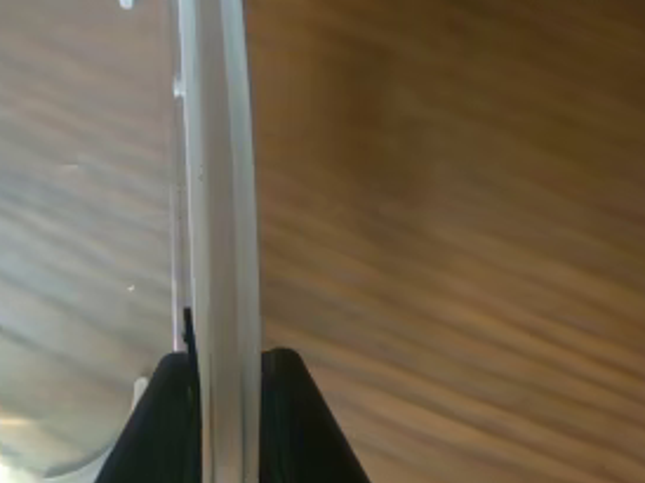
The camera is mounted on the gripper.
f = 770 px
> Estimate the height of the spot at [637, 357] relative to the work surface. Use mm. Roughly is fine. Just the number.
0
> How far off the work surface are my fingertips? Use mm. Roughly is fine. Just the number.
93
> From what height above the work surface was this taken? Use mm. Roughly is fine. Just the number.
187
